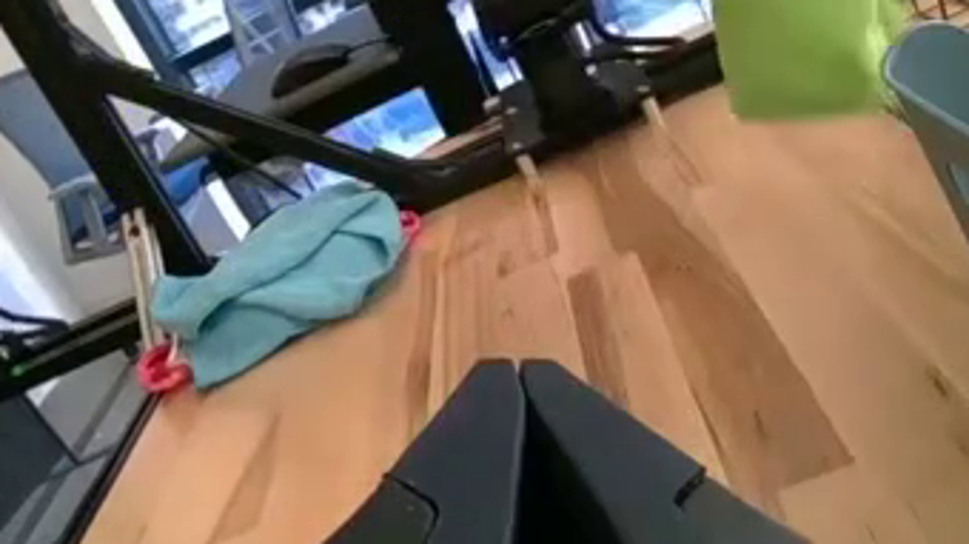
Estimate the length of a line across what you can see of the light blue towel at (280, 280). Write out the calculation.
Real size ~ 18.3 cm
Opposite edges: (177, 335), (396, 219)
Size in the image = sqrt((396 - 177)**2 + (335 - 219)**2) = 248 px
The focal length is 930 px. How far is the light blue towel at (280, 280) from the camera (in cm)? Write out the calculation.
Depth = focal length * real size / size in the image = 930 * 18.3 / 248 = 68.6 cm
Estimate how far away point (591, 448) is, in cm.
8.1
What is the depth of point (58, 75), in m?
0.745
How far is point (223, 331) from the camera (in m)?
0.675
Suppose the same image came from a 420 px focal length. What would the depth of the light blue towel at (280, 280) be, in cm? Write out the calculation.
Depth = focal length * real size / size in the image = 420 * 18.3 / 248 = 31.0 cm
